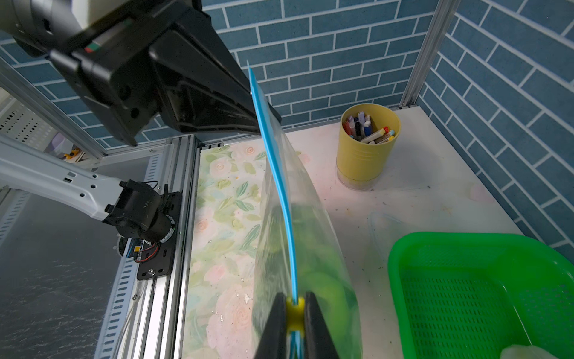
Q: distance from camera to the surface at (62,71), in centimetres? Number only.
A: 8.3
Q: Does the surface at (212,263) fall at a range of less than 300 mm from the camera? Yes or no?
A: No.
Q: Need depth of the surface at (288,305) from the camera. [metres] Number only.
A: 0.085
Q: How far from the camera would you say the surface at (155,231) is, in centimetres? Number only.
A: 43.4
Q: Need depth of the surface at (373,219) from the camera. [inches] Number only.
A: 18.3
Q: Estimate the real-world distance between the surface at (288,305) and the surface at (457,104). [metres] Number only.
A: 0.663
